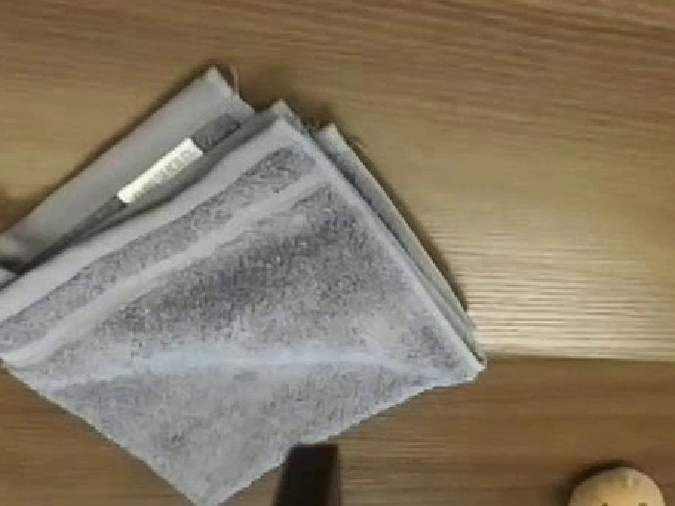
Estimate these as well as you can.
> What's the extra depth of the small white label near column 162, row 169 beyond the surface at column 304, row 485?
297 millimeters
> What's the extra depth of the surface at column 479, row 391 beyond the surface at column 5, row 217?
82 millimeters
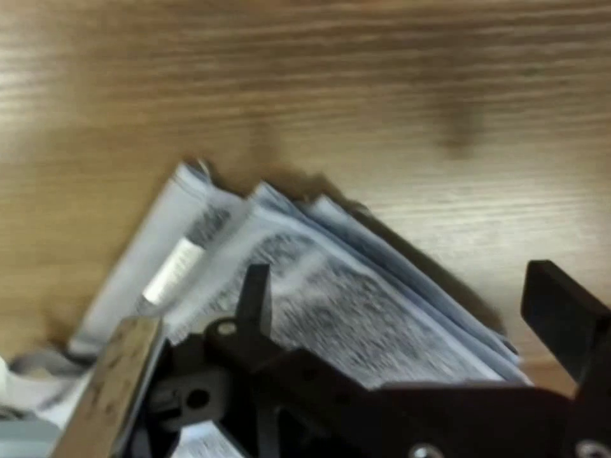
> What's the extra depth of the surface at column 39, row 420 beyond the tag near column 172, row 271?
646 millimeters
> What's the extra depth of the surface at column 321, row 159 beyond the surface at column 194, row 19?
28 millimeters
